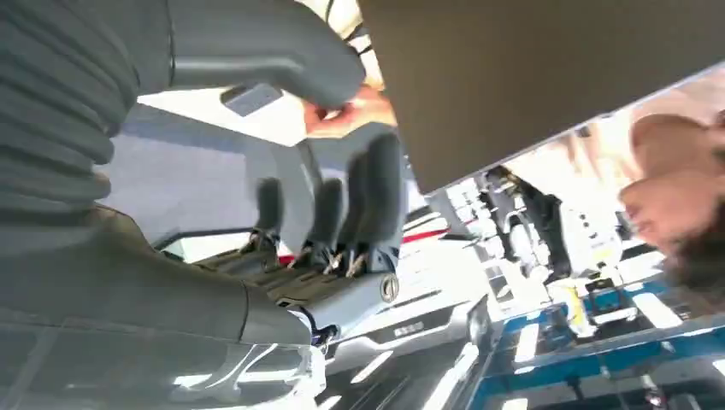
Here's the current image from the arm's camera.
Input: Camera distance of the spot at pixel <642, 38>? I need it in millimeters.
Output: About 231 millimeters
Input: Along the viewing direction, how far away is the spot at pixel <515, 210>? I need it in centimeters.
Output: About 187.4 centimeters
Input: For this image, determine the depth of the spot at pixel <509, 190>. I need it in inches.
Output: About 77.1 inches
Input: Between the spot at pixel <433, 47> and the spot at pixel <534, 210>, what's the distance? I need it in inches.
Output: About 70.0 inches
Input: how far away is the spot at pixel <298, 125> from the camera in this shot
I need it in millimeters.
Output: About 630 millimeters
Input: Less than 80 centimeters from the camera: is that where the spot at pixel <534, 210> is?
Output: Nope
